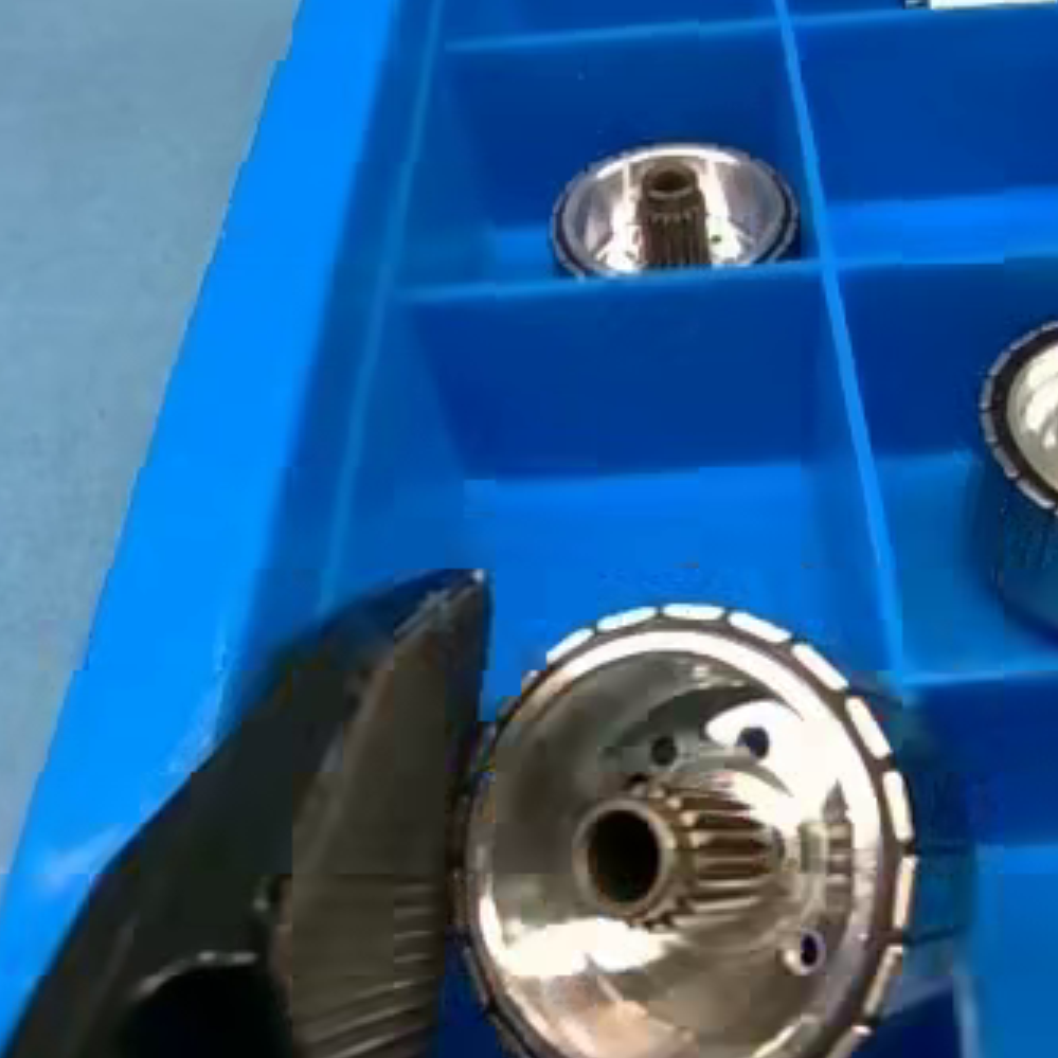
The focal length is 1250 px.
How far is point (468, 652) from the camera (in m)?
0.11
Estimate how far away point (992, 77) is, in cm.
20.1
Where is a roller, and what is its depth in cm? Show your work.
Location: (684, 878)
Edges: (501, 1031), (891, 700)
Size in the image = √((891 - 501)² + (1031 - 700)²) = 512 px
Actual size ≈ 4.1 cm
Depth = focal length × actual size / size in the image = 1250 × 4.1 / 512 = 10.0 cm
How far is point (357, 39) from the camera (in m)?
0.16
